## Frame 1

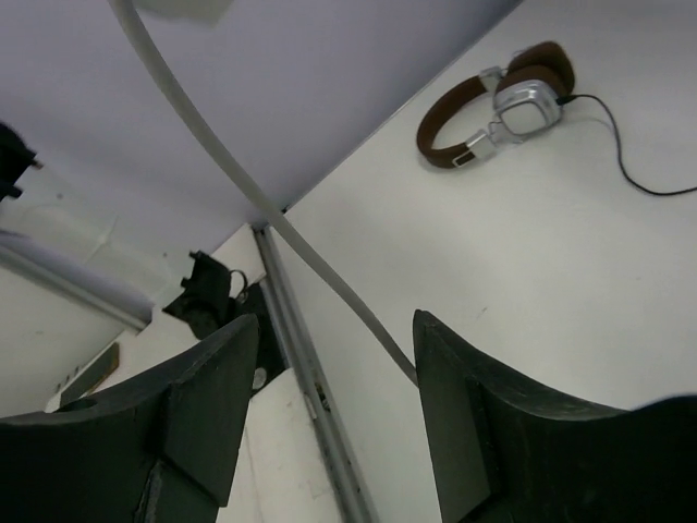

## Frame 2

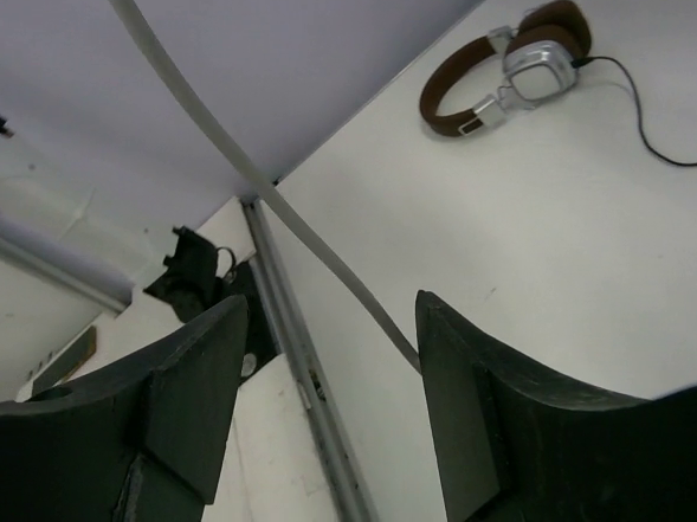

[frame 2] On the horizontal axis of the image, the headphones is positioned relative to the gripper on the right.
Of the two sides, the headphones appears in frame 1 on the right.
